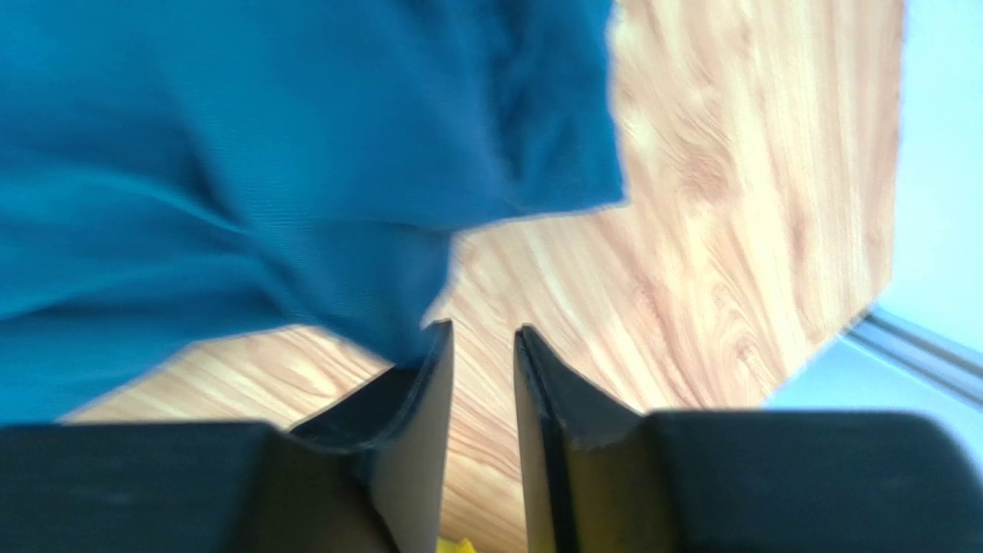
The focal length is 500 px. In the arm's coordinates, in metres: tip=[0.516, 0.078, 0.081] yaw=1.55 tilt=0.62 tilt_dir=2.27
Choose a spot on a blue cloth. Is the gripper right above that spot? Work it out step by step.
Blue cloth: pixel (261, 147)
Where the gripper would land: (413, 257)
Offset right in the image ≈ -0.047 m
Offset up in the image ≈ 0.052 m
Image right, in the arm's axes = (cos(yaw), sin(yaw)) = (cos(1.55), sin(1.55)) = (0.021, 1.000)
Image up, in the arm's axes = (-sin(yaw), cos(yaw)) = (-1.000, 0.021)
Move = offset right × image right + offset up × image up = -0.047 × (0.021, 1.000) + 0.052 × (-1.000, 0.021) = (-0.053, -0.046) m
Goal = tip + move = (0.516, 0.078) + (-0.053, -0.046) = (0.463, 0.032) m
Distance to move = √((-0.053)² + (-0.046)²) = 0.070 m
Lined up (within 0.02 m)? 0.070 ≥ 0.02, so no
